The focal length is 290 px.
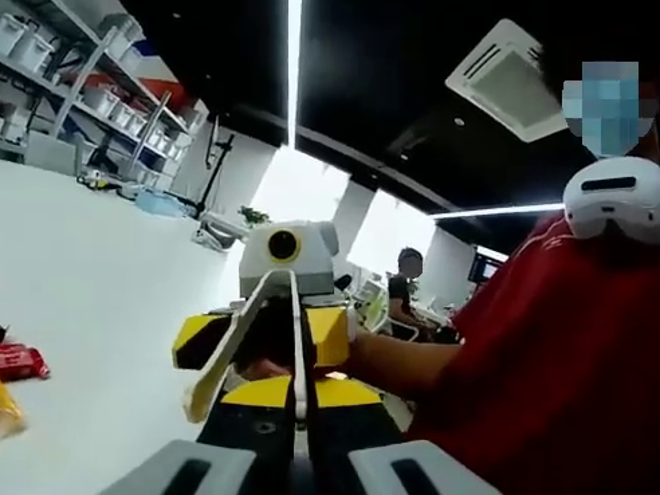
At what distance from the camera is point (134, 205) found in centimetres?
115.8

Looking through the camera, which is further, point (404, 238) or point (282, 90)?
point (404, 238)

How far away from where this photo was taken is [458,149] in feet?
10.57

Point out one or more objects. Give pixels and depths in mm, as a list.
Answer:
- cassette air-conditioner [509, 79]: 1482 mm

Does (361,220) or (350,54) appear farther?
(361,220)

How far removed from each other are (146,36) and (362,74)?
2.87 m

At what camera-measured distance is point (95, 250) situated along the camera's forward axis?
417mm

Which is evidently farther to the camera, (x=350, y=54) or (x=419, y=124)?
(x=419, y=124)

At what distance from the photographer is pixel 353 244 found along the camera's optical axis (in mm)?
5417

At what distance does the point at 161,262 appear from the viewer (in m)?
0.58

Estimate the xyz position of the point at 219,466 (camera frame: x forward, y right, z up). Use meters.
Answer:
(0.046, -0.023, -0.050)

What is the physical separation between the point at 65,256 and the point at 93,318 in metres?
0.19

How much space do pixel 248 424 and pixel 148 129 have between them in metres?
3.95

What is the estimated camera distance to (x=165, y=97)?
9.507 feet

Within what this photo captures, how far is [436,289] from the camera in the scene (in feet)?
18.21

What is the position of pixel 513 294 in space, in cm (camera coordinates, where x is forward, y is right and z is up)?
(28.9, 22.4, -5.5)

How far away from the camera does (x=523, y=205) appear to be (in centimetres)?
338.2

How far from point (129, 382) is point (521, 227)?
17.671 feet
